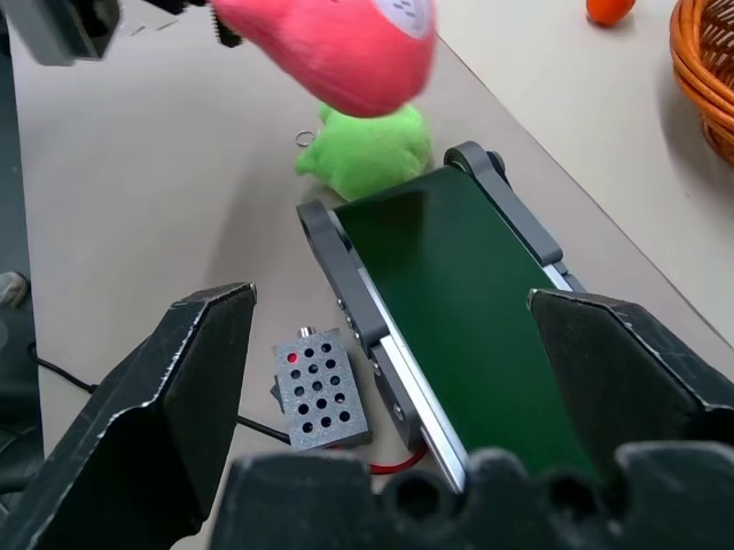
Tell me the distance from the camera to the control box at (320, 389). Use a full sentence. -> Along the camera's viewing axis, the control box at (320, 389) is 0.243 meters out.
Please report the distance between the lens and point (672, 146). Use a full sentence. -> As far as I can tell, point (672, 146) is 0.348 meters from the camera.
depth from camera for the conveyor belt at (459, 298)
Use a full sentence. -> From where the picture was taken, the conveyor belt at (459, 298) is about 0.229 meters away.
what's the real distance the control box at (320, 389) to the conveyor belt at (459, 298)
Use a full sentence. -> As the crow flies, the control box at (320, 389) to the conveyor belt at (459, 298) is 0.088 meters.
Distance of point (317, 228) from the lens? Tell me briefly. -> The image puts point (317, 228) at a depth of 0.252 meters.
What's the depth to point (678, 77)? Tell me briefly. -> Point (678, 77) has a depth from the camera of 0.313 meters.
